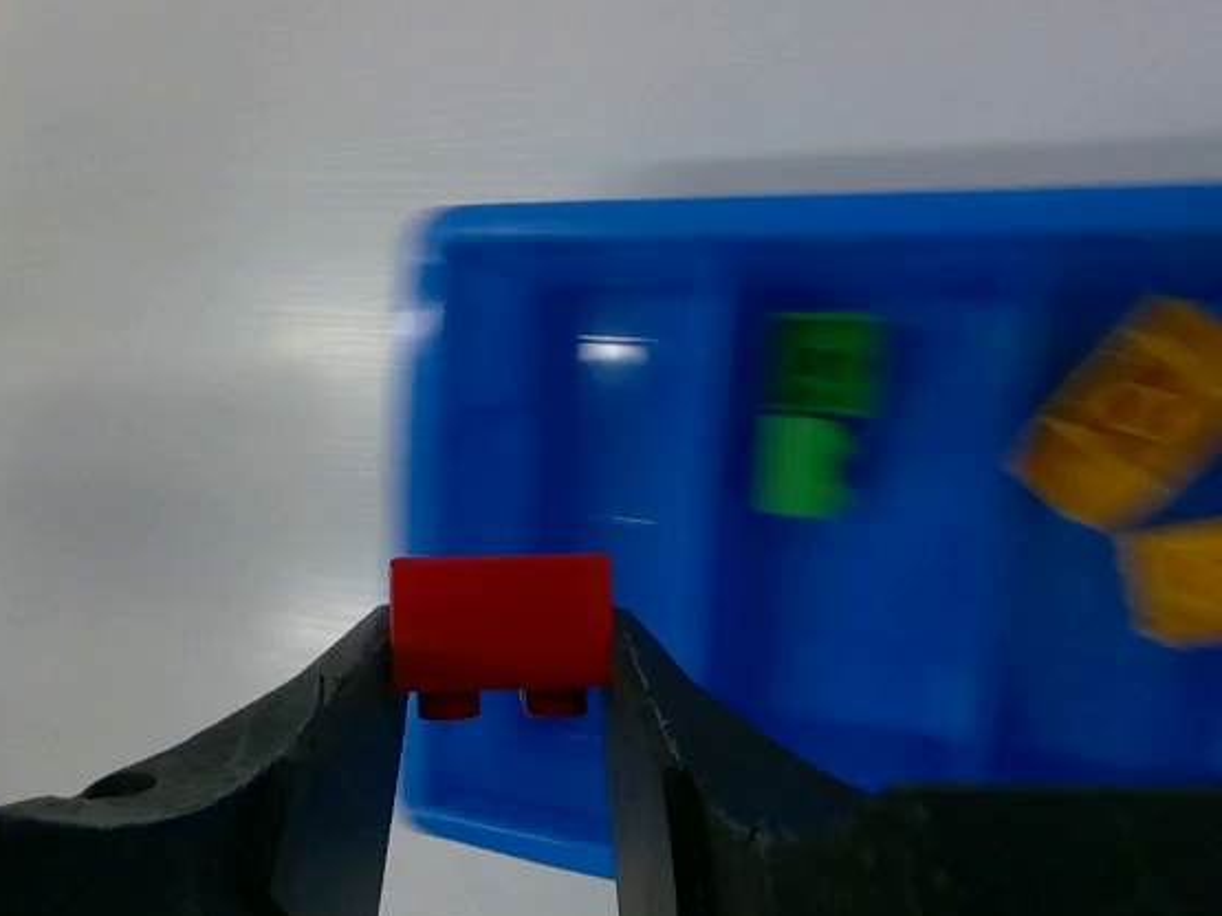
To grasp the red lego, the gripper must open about 2.0cm.
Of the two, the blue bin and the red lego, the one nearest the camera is the red lego.
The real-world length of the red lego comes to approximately 3.3cm.
